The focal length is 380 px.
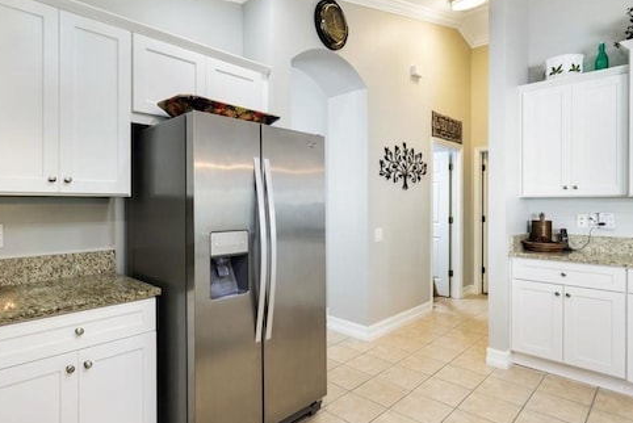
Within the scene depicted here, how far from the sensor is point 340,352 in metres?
3.43

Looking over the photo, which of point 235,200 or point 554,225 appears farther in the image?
point 554,225

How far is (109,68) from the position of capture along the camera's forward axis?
1.99 meters

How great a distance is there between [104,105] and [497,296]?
315 centimetres

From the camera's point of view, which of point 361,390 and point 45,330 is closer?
point 45,330

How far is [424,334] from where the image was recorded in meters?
3.90

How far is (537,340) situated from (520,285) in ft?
1.39

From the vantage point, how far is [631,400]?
8.74ft

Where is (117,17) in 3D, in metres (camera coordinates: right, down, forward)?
(-1.08, -1.05, 1.99)

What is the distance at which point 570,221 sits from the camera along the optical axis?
10.8 feet

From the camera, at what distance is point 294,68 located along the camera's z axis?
3832 mm

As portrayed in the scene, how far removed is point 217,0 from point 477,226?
4.33 metres

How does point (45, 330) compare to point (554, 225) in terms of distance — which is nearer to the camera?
point (45, 330)

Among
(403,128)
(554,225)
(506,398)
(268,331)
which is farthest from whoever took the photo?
(403,128)

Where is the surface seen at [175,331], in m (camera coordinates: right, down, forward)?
(-0.71, 0.60, 1.86)

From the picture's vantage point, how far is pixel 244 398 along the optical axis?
1.96 m

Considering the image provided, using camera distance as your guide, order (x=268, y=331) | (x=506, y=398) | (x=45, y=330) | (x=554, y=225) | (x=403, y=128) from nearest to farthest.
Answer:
(x=45, y=330), (x=268, y=331), (x=506, y=398), (x=554, y=225), (x=403, y=128)

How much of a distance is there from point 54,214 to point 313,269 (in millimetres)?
1522

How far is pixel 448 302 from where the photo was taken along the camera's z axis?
508 centimetres

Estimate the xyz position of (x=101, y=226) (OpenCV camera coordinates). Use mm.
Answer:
(-1313, 92, 2248)

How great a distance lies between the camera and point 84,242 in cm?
218

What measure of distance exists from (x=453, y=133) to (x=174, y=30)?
11.7 ft

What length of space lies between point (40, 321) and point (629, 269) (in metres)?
3.41
